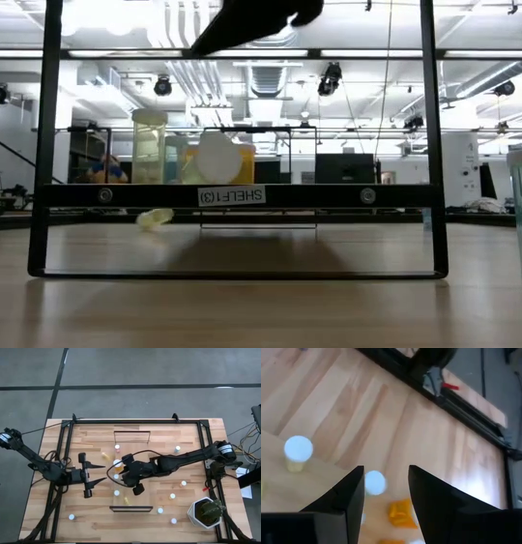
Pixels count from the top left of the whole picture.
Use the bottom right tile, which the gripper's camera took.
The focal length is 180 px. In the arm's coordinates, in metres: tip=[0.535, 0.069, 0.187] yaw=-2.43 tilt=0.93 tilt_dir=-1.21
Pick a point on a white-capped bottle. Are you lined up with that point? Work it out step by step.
White-capped bottle: at (374, 482)
Spot straight below the gripper: (327, 511)
Offset right in the image ≈ 0.028 m
Offset up in the image ≈ 0.021 m
Image right, in the arm's axes = (cos(yaw), sin(yaw)) = (cos(-2.43), sin(-2.43)) = (-0.757, -0.653)
Image up, in the arm's axes = (-sin(yaw), cos(yaw)) = (0.653, -0.757)
Move = offset right * image right + offset up * image up = 0.028 * (-0.757, -0.653) + 0.021 * (0.653, -0.757) = (-0.007, -0.034) m
New position = tip + move = (0.535, 0.069) + (-0.007, -0.034) = (0.528, 0.035) m
Length of the move = sqrt((-0.007)^2 + (-0.034)^2) = 0.035 m
Lined up (within 0.02 m)? 0.035 >= 0.02, so no
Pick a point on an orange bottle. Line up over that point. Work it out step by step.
Orange bottle: at (400, 512)
Spot straight below the gripper: (327, 511)
Offset right in the image ≈ 0.087 m
Offset up in the image ≈ -0.004 m
Image right, in the arm's axes = (cos(yaw), sin(yaw)) = (cos(-2.43), sin(-2.43)) = (-0.757, -0.653)
Image up, in the arm's axes = (-sin(yaw), cos(yaw)) = (0.653, -0.757)
Move = offset right * image right + offset up * image up = 0.087 * (-0.757, -0.653) + (-0.004) * (0.653, -0.757) = (-0.068, -0.054) m
New position = tip + move = (0.535, 0.069) + (-0.068, -0.054) = (0.467, 0.015) m
Length of the move = sqrt((-0.068)^2 + (-0.054)^2) = 0.087 m
Lined up to begin with (within 0.02 m)? 0.087 >= 0.02, so no
